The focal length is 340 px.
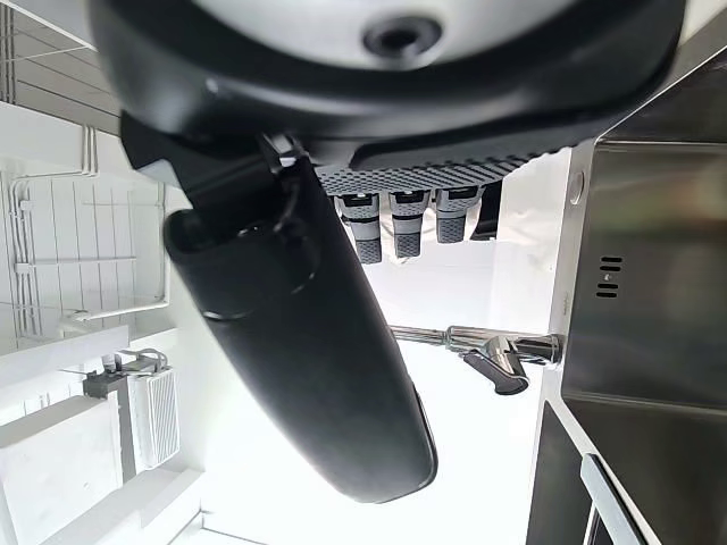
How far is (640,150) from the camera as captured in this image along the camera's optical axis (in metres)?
0.330

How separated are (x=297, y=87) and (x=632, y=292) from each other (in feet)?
1.389

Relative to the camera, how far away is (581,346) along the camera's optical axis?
0.376m

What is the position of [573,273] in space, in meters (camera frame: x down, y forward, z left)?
(-0.011, 0.372, -0.229)

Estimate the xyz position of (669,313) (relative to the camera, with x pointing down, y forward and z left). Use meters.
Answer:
(0.031, 0.346, -0.313)

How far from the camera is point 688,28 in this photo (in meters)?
0.211

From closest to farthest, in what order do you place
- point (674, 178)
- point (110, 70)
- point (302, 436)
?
point (110, 70)
point (302, 436)
point (674, 178)

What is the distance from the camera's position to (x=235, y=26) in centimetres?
4.1

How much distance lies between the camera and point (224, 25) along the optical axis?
0.133 feet

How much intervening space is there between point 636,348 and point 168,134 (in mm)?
453

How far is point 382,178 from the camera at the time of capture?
8.4cm

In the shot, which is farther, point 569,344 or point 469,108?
point 569,344

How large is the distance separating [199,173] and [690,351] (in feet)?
1.547

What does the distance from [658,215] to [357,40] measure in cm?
41.5

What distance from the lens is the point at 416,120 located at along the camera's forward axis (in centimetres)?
5.1

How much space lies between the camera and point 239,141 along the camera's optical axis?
5.1 centimetres

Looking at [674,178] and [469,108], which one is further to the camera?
[674,178]

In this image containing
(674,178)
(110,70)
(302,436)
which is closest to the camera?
(110,70)

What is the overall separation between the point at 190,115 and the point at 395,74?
29 mm

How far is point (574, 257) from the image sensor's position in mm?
371

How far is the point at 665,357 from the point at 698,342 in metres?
0.032

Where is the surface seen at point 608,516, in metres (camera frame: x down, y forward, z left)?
(0.167, 0.242, -0.176)

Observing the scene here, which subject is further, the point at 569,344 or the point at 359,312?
the point at 569,344
